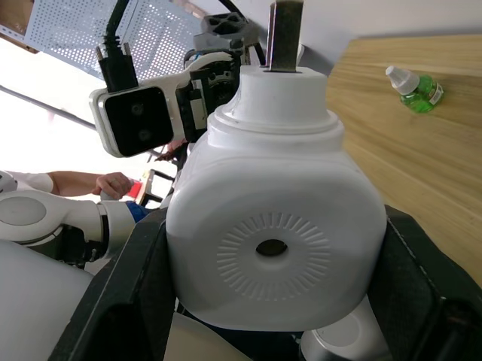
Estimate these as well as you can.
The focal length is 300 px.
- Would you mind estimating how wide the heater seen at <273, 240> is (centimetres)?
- roughly 5.1 cm
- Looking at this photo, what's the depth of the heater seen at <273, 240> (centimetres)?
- roughly 7.8 cm
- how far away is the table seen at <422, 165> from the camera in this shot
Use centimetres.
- roughly 37.6 cm
